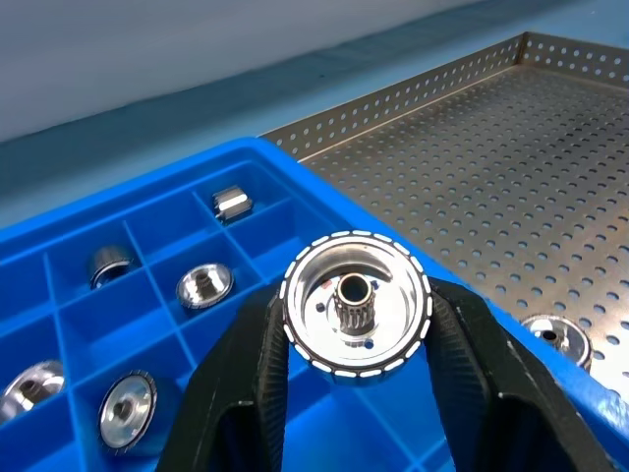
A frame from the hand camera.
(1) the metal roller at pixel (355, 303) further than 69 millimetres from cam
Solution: Yep.
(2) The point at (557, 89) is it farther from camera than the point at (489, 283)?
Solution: Yep.
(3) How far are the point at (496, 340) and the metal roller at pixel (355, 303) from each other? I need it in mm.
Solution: 31 millimetres.
